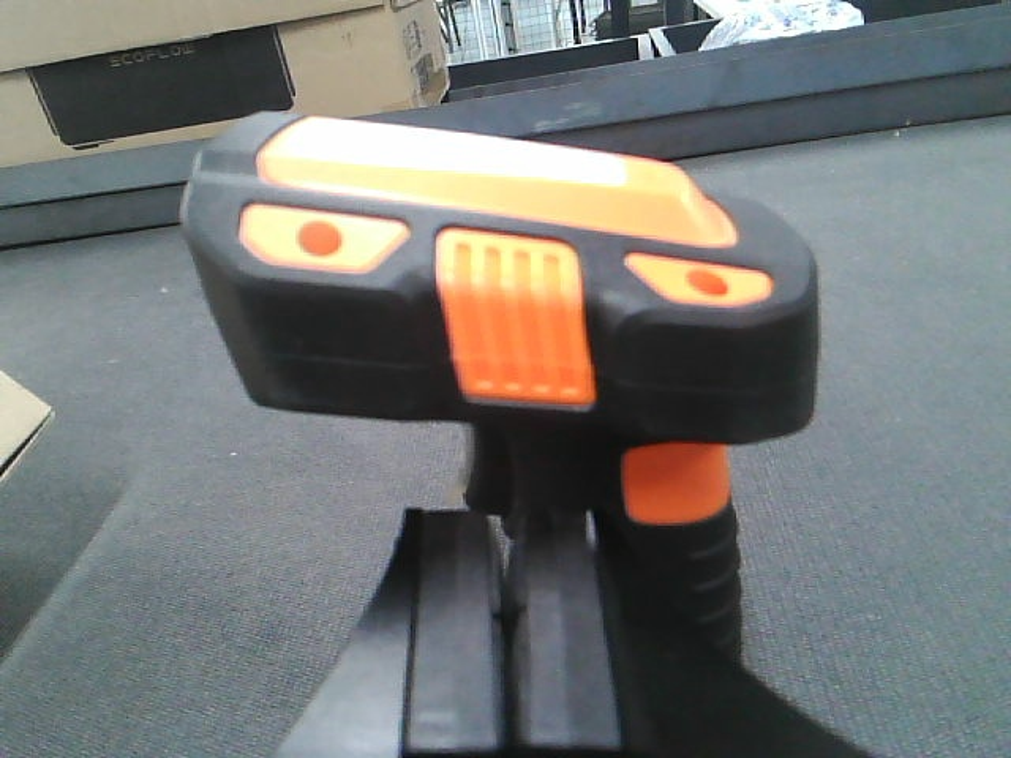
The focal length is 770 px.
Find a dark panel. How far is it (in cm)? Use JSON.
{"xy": [160, 81], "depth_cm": 71.9}
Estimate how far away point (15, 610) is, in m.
0.312
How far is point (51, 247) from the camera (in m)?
0.754
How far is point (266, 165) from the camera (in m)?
0.104
